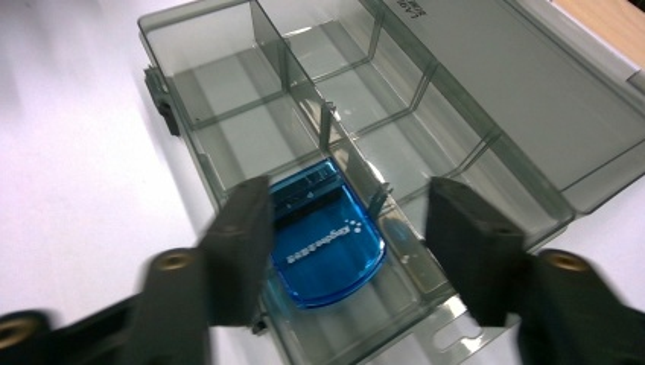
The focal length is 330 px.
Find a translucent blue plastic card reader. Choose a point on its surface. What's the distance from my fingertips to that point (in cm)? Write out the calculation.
Where the fingertips would meet: at (348, 201), depth ≈ 11.2 cm
Translucent blue plastic card reader: at (327, 254), depth ≈ 14.3 cm
Forward = object depth - fingertip depth = 14.3 - 11.2 = 3.1 cm
Right of the fingertips ≈ -0.6 cm
Down from the fingertips ≈ 2.5 cm
Distance = √(forward² + right² + down²) = √(3.1² + (-0.6)² + 2.5²) = 4.0 cm
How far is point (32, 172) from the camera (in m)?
0.179
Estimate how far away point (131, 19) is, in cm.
23.4
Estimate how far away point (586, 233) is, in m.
0.177
